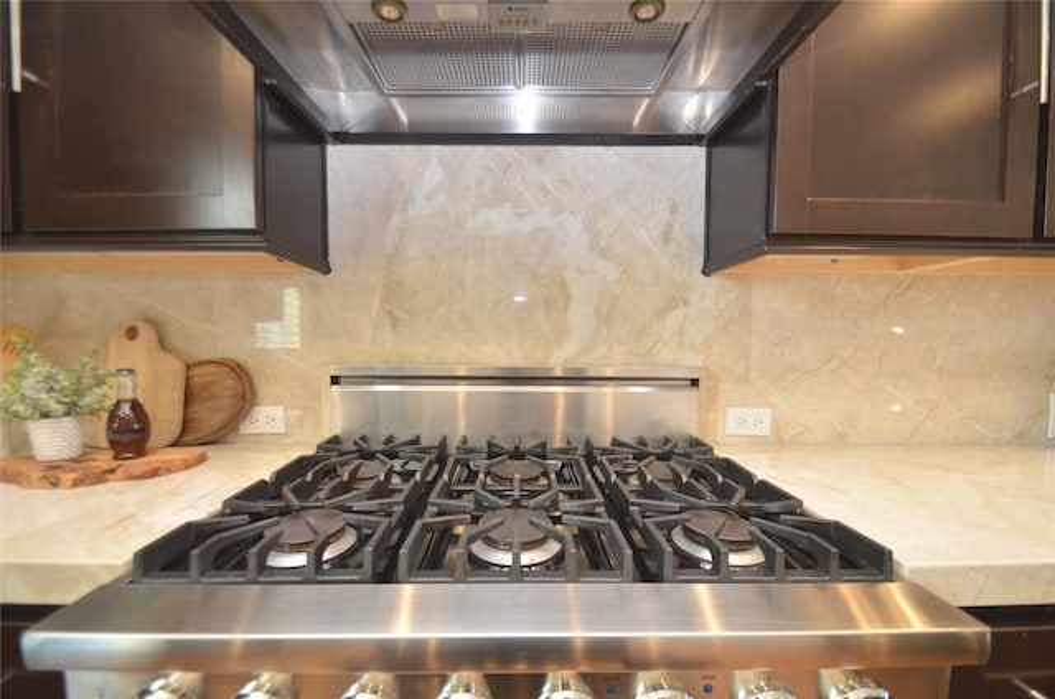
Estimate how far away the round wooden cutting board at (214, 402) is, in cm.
129.7
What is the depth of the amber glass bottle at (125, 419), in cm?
109.4
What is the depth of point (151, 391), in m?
1.257
